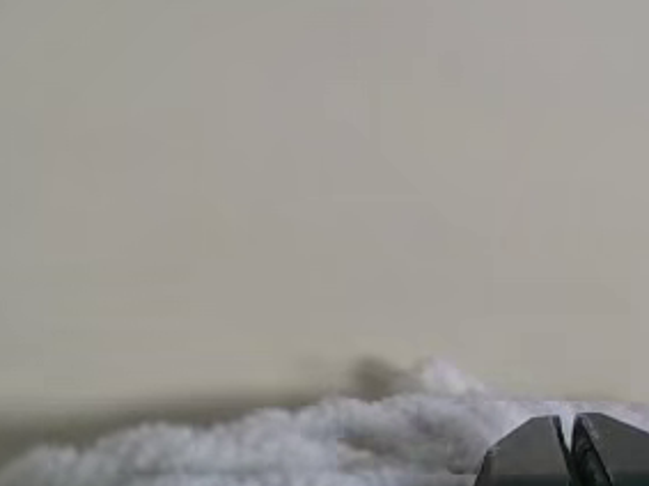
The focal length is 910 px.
the spot at (264, 326) depth estimate	120 mm
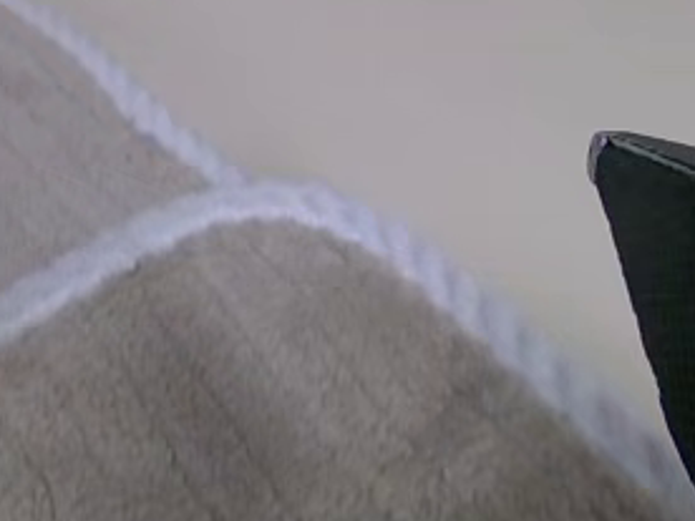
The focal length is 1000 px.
the spot at (154, 132) depth estimate	266 mm
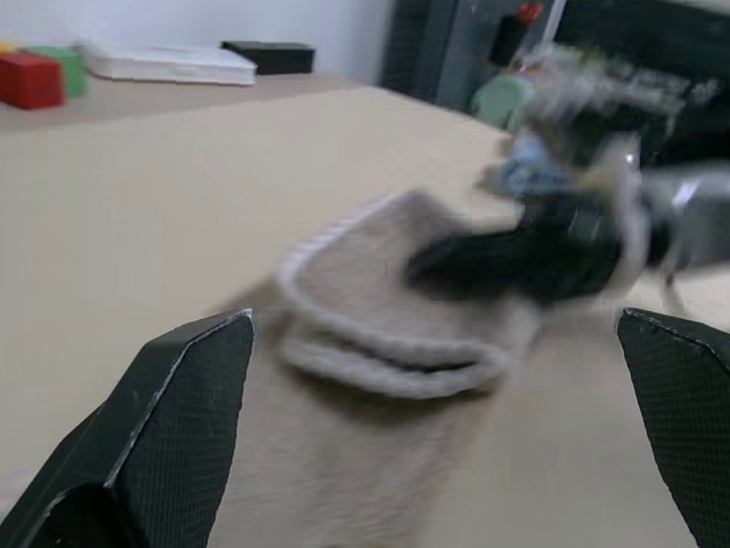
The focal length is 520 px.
the spot at (639, 244) depth estimate	261 mm
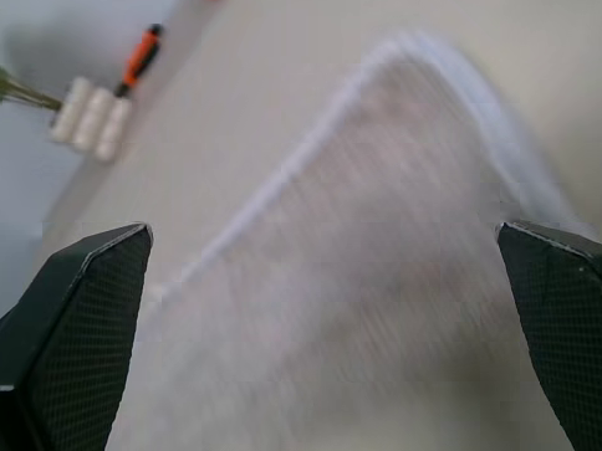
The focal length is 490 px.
the spot at (567, 291) depth estimate	79 mm
